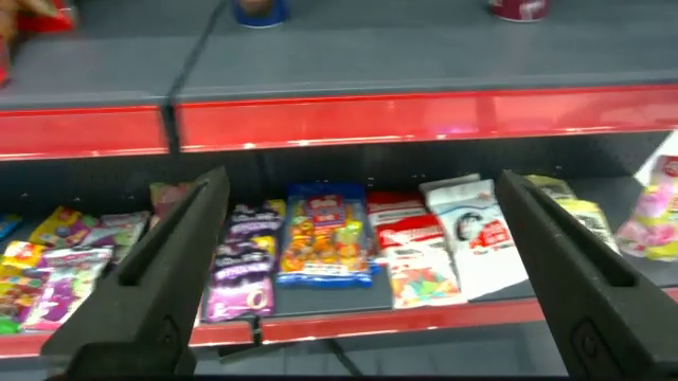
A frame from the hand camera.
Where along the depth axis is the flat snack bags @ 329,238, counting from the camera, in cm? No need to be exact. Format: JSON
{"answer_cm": 65}
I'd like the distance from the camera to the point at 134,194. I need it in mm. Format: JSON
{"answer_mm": 755}
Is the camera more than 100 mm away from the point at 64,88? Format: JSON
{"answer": true}
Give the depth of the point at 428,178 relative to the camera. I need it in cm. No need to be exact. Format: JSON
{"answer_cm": 79}
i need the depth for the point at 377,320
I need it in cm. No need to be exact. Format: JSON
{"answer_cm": 60}
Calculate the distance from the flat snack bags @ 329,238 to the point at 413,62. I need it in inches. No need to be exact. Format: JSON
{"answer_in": 16}
